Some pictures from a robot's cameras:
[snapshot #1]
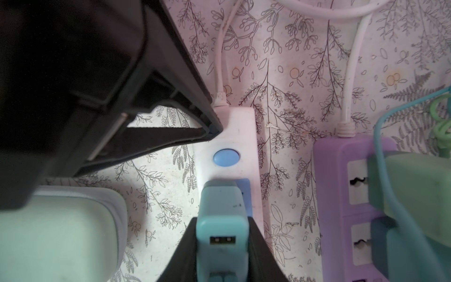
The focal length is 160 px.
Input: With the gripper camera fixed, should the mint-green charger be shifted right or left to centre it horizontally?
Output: Right
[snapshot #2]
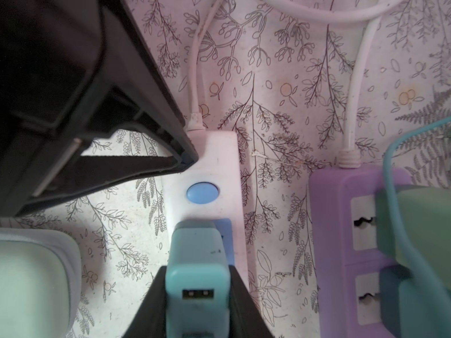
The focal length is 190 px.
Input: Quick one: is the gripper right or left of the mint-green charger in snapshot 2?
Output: Right
